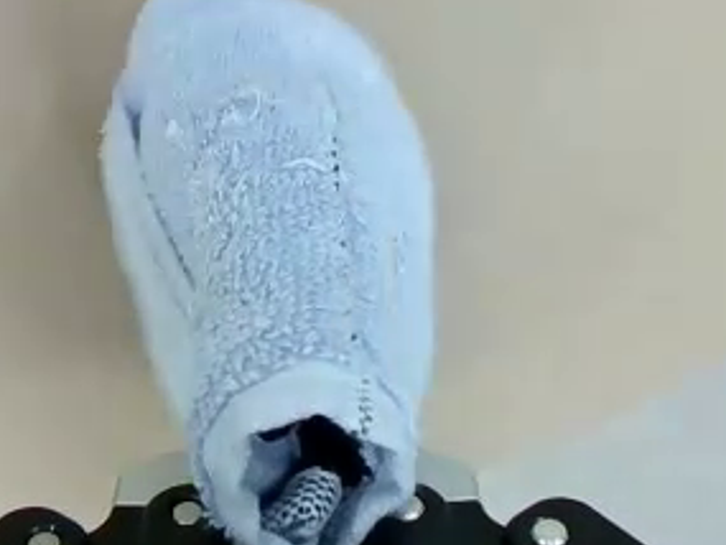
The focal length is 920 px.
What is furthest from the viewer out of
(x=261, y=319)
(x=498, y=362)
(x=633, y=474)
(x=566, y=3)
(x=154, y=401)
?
(x=633, y=474)

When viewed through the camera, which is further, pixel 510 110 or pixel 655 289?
pixel 655 289

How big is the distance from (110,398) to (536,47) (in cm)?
23.3

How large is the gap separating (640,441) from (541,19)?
1.320 meters

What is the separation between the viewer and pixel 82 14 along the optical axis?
0.309 m

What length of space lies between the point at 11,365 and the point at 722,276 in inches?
13.35

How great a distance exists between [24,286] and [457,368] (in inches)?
7.77

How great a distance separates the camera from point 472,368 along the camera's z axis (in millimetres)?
430

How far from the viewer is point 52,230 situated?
346 millimetres

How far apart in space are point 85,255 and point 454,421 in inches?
7.63

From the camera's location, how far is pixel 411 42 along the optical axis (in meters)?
0.346

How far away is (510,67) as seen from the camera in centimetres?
36.2

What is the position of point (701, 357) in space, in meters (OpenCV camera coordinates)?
(0.180, 0.048, 0.469)

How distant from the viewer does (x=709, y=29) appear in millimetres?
378

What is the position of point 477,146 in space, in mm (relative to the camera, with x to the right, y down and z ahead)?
(48, -51, 376)

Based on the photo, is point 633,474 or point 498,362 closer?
point 498,362

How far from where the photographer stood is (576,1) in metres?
0.356

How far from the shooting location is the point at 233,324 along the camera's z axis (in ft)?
0.416

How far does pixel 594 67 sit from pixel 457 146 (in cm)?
6.8

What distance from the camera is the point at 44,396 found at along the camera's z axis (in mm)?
382

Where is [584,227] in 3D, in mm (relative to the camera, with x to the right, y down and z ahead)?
(100, -19, 409)

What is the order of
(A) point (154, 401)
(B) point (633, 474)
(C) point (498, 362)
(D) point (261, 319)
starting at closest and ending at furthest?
1. (D) point (261, 319)
2. (A) point (154, 401)
3. (C) point (498, 362)
4. (B) point (633, 474)
